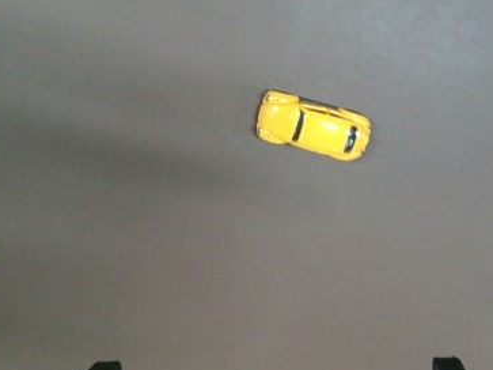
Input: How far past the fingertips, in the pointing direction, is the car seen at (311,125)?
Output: About 12.2 in.
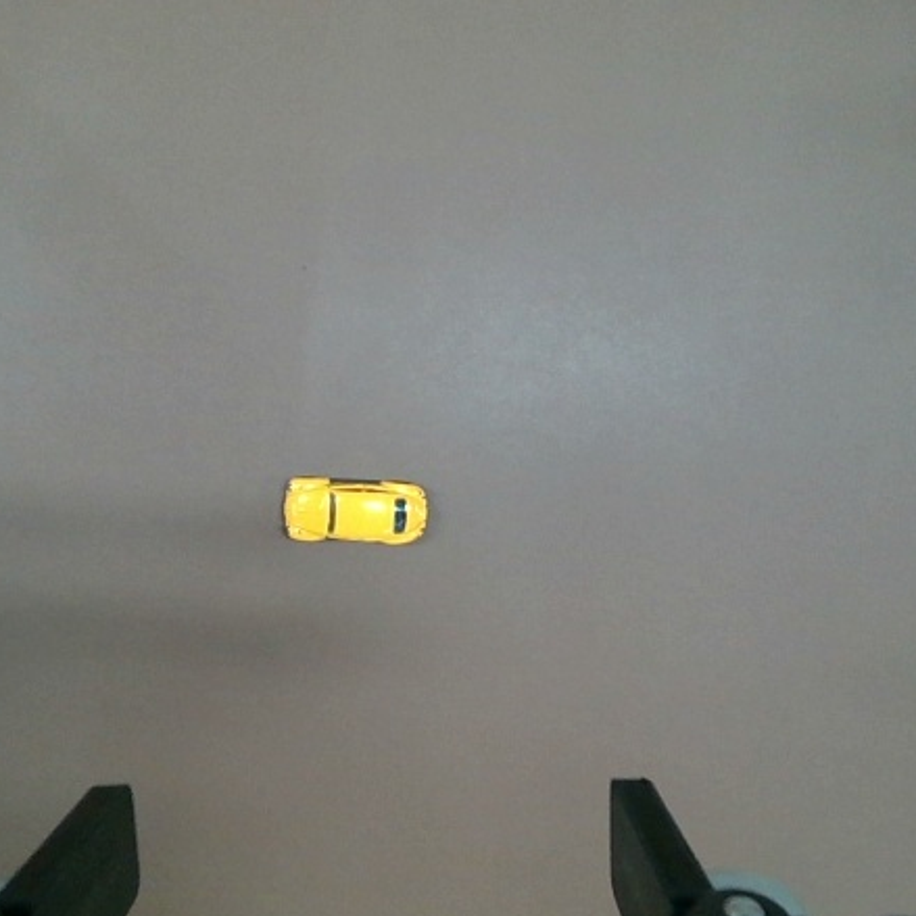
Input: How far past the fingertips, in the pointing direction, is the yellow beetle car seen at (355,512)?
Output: About 16.5 in.
